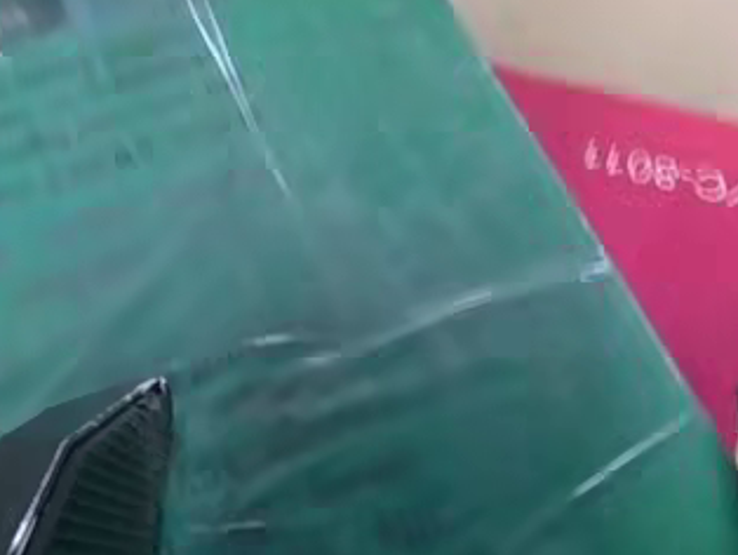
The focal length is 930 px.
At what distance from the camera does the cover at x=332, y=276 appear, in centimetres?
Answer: 11.8 cm
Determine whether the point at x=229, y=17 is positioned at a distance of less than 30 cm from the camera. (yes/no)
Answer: Yes
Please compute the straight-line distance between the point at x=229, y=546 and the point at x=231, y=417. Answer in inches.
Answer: 0.6 in
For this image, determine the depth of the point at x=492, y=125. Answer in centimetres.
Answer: 13.0 cm
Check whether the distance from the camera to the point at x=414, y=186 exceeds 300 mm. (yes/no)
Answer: No
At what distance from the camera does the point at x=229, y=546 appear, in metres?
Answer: 0.098 m
